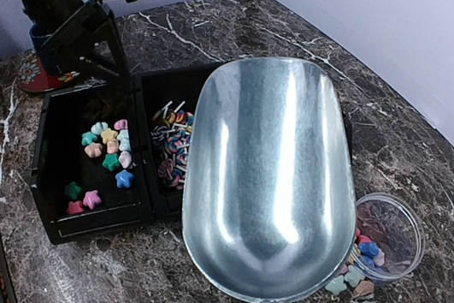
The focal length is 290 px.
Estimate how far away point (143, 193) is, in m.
0.273
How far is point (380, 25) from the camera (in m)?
0.538
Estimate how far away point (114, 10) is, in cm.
56.1
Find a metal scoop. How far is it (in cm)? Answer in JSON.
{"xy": [268, 209], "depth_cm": 11.1}
